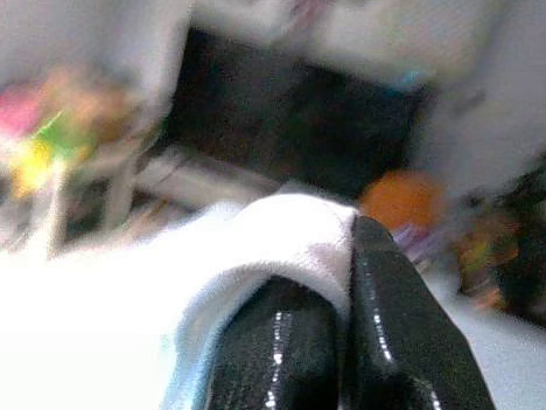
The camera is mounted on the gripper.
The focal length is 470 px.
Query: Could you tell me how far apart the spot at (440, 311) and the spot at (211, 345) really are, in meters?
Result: 0.033 meters
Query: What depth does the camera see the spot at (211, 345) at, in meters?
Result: 0.068 meters
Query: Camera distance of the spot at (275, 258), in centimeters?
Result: 6.9 centimeters
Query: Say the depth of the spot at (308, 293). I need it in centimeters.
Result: 6.6 centimeters
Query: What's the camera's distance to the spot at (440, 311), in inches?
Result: 2.6 inches
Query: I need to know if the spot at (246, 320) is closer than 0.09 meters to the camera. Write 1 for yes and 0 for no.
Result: 1
